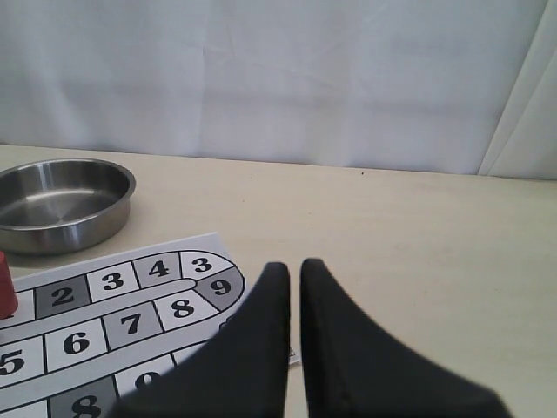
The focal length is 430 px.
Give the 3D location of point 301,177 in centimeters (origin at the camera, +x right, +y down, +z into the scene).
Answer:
(3.8, -2.4, 68.4)

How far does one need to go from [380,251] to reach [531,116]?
377 millimetres

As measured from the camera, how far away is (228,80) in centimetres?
67.3

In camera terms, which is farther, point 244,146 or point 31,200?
point 244,146

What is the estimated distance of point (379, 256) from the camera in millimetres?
501

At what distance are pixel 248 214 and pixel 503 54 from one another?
1.465ft

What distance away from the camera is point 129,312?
401mm

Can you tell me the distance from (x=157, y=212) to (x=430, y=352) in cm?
35.8

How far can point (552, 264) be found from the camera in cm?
51.2

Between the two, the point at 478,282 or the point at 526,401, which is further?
the point at 478,282

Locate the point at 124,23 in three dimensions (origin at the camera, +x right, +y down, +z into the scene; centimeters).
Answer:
(-22.7, -24.8, 63.8)

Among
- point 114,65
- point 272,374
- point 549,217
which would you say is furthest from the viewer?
point 114,65

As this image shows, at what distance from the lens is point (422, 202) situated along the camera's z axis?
0.631 m

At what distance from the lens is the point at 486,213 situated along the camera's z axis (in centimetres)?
61.4

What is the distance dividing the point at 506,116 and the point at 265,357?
2.395ft

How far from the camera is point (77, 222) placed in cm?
44.8

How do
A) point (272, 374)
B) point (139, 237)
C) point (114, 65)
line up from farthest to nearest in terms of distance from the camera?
point (114, 65)
point (139, 237)
point (272, 374)

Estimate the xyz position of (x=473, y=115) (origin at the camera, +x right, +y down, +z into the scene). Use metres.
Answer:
(0.310, -0.122, 0.686)

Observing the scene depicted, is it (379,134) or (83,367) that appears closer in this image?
(83,367)

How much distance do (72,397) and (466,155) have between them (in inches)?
25.51

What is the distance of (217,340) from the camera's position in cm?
7.7

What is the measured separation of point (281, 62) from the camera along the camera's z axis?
0.658 meters

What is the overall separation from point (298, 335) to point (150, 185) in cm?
33.7
